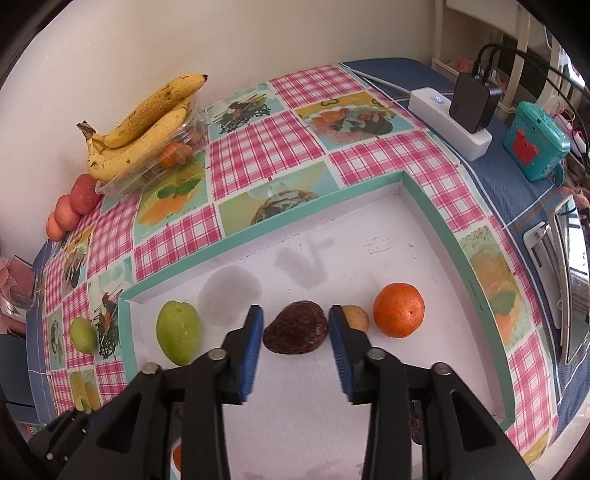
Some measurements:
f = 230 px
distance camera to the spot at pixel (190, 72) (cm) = 25.1
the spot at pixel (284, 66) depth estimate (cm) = 29.6
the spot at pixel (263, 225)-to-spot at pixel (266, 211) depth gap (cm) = 3.4
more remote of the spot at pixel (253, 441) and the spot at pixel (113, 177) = spot at pixel (113, 177)
